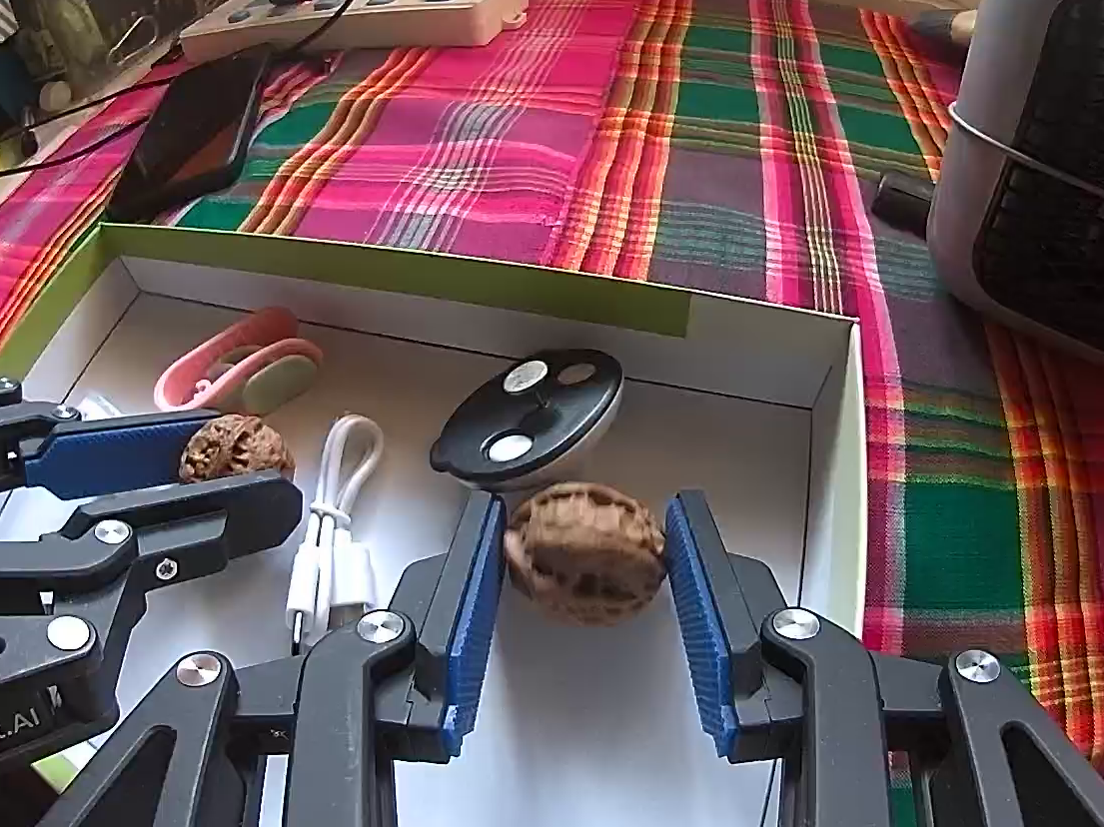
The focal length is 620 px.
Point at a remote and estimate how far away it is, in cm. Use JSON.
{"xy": [530, 418], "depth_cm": 12.7}
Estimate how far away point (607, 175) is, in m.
0.216
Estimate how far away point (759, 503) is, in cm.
13.5
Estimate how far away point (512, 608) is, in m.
0.123
